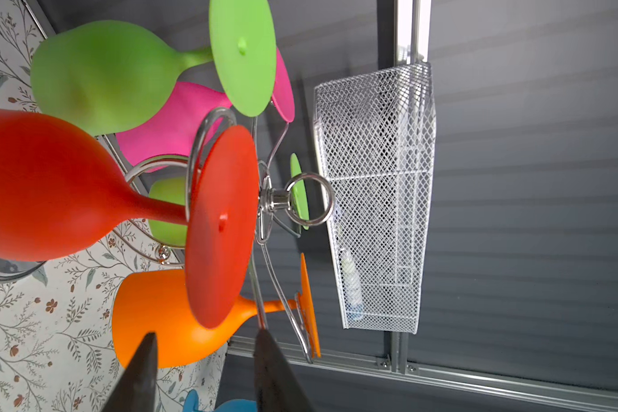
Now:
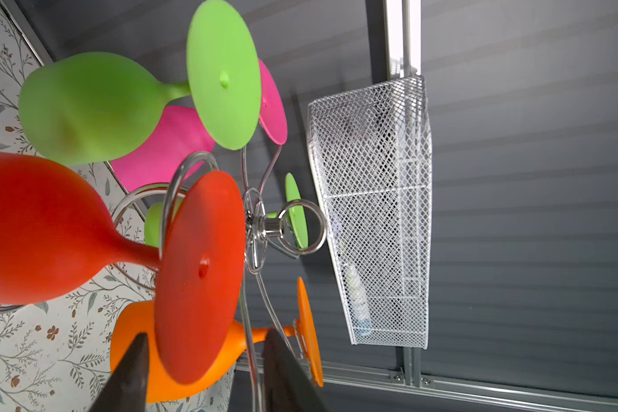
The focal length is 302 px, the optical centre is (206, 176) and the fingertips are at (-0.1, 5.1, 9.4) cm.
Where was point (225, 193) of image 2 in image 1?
[244, 149]
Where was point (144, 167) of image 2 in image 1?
[150, 140]
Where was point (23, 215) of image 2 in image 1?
[36, 171]
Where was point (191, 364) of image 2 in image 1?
[211, 313]
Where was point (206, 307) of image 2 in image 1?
[224, 260]
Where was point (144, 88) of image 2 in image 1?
[158, 56]
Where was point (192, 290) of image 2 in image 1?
[213, 243]
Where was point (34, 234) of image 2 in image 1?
[48, 190]
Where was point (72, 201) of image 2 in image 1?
[86, 158]
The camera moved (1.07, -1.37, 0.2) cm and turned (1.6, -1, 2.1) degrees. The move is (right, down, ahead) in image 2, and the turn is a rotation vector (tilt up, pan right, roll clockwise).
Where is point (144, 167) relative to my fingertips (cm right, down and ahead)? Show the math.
In image 1: (150, 140)
Lens distortion: small, but non-square pixels can throw off triangulation
Estimated depth ≈ 30.2 cm
Right of the camera = (x − centre x) × depth / focal length = (144 − 206) × 30.2 / 302 = -6.2 cm
Down from the camera = (y − centre y) × depth / focal length = (167 − 176) × 30.2 / 302 = -0.9 cm
From the fingertips = (right, down, depth) − fingertips = (-6.2, -0.9, 30.2) − (-0.1, 5.1, 9.4) = (-6.1, -6.0, 20.8) cm
Would closing now pinch that exact spot? no
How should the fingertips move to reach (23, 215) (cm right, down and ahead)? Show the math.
In image 1: (36, 171)
Lens distortion: small, but non-square pixels can throw off triangulation
Estimated depth ≈ 13.6 cm
Right of the camera ≈ -8.3 cm
Down from the camera ≈ 1.6 cm
From the fingertips = (right, down, depth) − fingertips = (-8.3, 1.6, 13.6) − (-0.1, 5.1, 9.4) = (-8.2, -3.5, 4.2) cm
Would closing now pinch that exact spot? no
